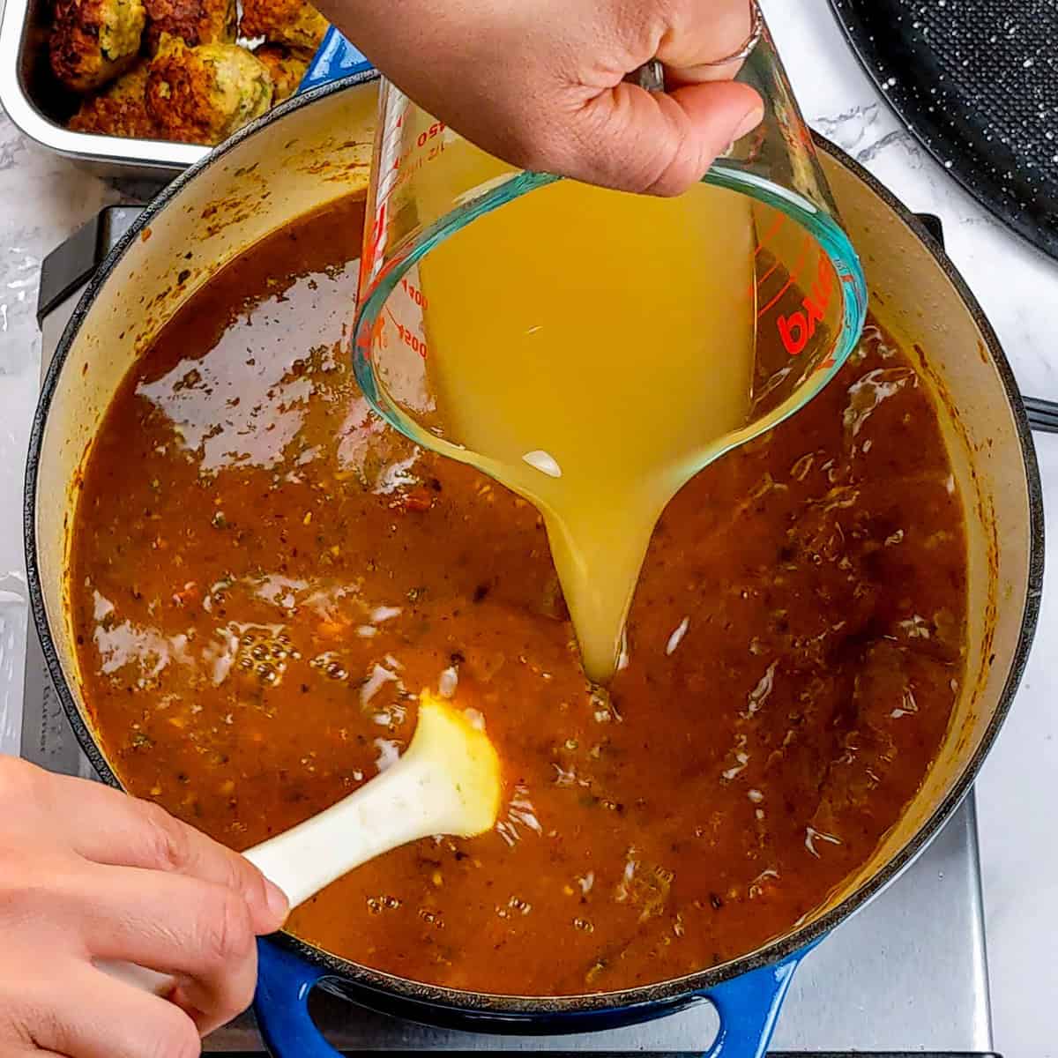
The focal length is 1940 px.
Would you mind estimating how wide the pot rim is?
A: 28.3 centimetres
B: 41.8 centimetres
A
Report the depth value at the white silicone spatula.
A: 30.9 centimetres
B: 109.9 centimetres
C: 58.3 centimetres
C
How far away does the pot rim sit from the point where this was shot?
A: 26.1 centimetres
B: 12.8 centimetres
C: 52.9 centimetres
C
